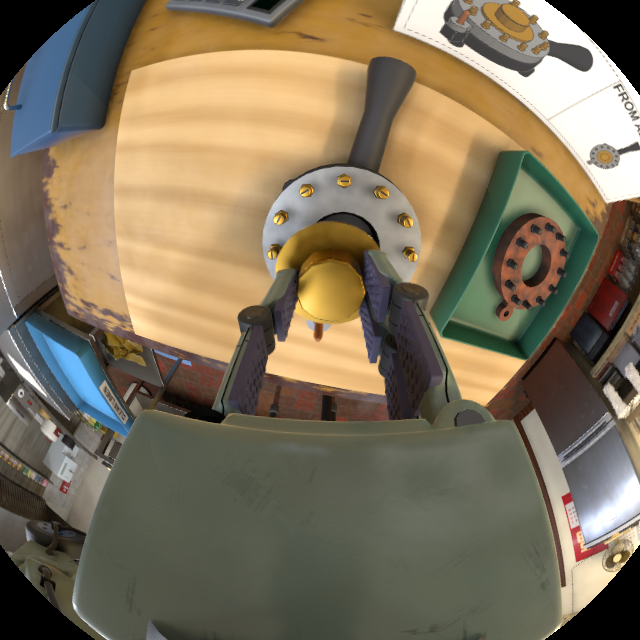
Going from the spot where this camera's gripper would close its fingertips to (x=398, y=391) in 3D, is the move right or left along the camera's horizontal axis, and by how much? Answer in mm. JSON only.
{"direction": "right", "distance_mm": 23}

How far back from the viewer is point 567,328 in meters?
1.157

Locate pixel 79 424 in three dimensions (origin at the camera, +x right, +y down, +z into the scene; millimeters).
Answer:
(-3870, 1682, 2080)

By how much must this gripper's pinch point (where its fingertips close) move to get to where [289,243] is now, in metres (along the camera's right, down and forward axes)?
(-0.024, -0.033, 0.006)

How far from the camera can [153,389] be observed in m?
1.781

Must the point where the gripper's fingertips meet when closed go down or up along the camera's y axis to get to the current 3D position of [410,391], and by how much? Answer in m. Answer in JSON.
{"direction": "down", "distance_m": 0.034}

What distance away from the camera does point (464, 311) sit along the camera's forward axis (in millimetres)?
271

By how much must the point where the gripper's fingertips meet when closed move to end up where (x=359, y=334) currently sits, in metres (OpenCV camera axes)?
(0.046, 0.032, 0.175)

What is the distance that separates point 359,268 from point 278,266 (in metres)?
0.051

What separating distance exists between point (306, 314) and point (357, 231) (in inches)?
2.63

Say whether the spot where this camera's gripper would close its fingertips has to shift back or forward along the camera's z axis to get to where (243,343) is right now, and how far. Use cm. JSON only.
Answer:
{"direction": "back", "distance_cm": 4.7}

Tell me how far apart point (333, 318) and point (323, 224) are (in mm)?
56

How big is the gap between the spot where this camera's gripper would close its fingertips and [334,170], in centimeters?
9.6

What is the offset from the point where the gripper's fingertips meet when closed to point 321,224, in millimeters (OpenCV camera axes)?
(-5, -42, -1)

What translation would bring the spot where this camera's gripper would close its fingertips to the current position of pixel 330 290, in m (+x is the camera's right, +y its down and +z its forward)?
(0.000, -0.003, 0.000)

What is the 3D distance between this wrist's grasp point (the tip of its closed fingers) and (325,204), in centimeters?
7.9

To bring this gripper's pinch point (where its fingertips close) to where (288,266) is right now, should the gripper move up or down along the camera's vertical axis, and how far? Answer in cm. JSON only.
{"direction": "up", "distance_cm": 2.1}

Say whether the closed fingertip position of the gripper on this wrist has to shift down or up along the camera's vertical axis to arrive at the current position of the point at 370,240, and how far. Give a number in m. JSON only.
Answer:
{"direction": "up", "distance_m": 0.034}

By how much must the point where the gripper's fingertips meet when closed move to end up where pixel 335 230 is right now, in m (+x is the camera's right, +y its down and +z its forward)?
(0.003, -0.039, 0.001)

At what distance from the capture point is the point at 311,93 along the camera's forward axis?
0.147 m
